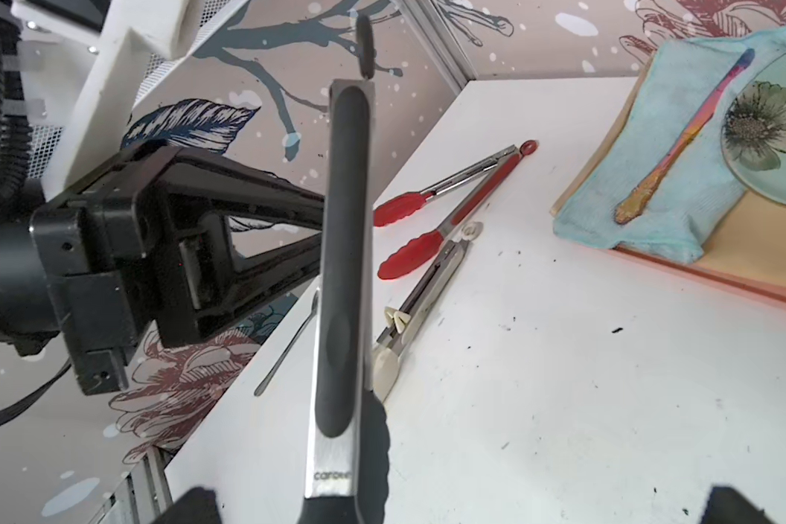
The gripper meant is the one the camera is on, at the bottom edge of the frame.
Prompt: How far away along the pointing direction is the blue cloth @ column 699, row 189 from the gripper fingertips, in mm? Just the number.
Response: 342

Prompt: Is the blue cloth @ column 699, row 189 right of the gripper or left of it?
Response: right

